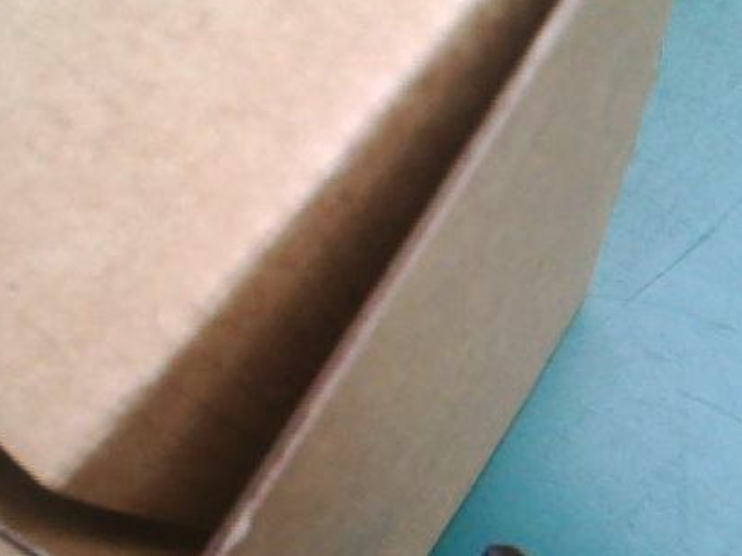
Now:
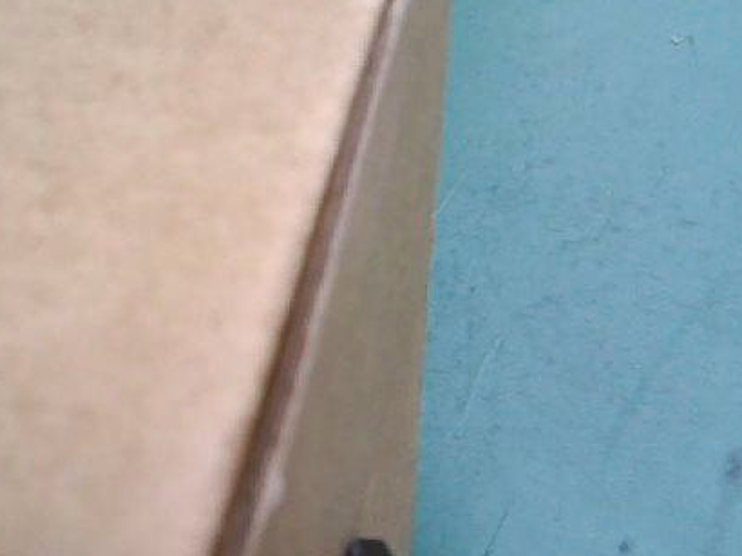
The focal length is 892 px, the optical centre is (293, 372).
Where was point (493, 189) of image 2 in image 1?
out of view
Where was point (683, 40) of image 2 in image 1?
out of view
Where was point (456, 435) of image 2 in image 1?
[720, 112]
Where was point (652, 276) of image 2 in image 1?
out of view
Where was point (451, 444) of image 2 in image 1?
[711, 119]
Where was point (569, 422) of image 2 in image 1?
out of view
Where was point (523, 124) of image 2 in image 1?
out of view
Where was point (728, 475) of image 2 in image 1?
out of view
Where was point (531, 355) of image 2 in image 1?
out of view
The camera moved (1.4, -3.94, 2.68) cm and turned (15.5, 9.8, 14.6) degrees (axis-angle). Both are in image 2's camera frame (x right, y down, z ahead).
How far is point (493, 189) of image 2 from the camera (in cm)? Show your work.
Same point in image 1: out of view, so can't triangulate
Depth by eye ≈ 27.0 cm
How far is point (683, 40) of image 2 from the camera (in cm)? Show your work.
Same point in image 1: out of view, so can't triangulate
Depth by eye ≈ 27.7 cm
